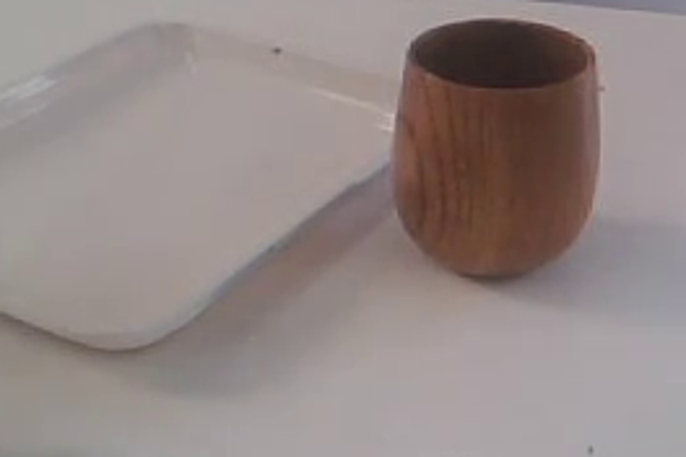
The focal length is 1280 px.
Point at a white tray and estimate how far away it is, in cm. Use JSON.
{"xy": [146, 185], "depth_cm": 52.3}
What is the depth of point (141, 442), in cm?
39.3
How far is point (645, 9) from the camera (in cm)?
75.3
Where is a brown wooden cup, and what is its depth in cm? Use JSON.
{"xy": [495, 144], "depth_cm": 43.4}
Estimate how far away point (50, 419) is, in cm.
40.2
